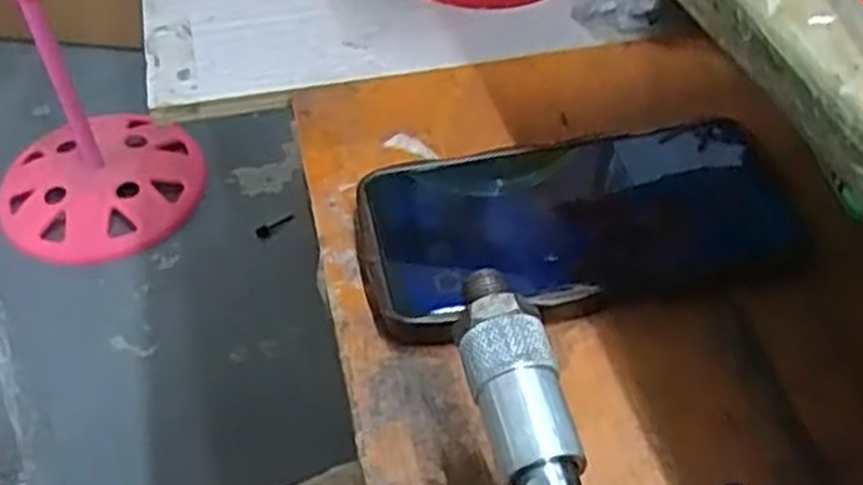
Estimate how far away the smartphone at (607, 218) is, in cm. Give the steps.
Edges: (361, 268), (778, 184)
Actual span across the line of sight ≈ 16.6 cm
Span in the image = √((778 − 361)² + (268 − 184)²) = 425 px
Focal length ≈ 870 px
Distance = focal length × actual span / span in the image = 870 × 16.6 / 425 = 34.0 cm
